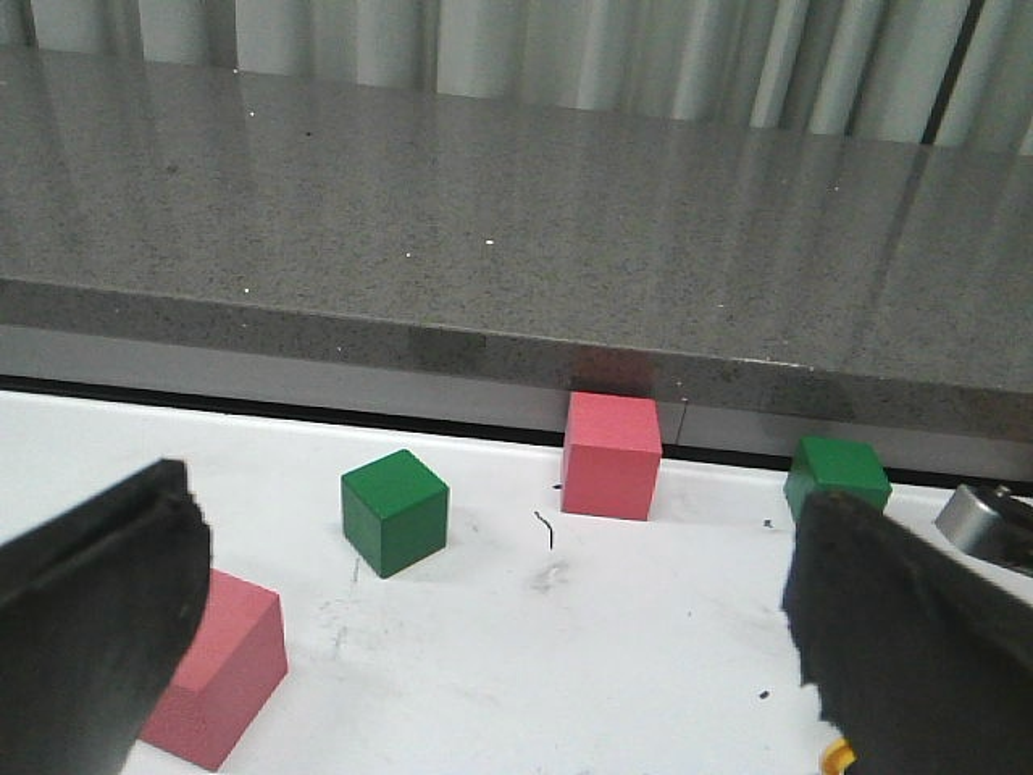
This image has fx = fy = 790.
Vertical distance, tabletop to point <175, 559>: 31.0 centimetres.
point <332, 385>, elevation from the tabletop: 2.9 centimetres.
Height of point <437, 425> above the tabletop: 0.0 centimetres.
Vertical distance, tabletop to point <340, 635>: 0.0 centimetres.
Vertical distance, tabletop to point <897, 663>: 31.1 centimetres.
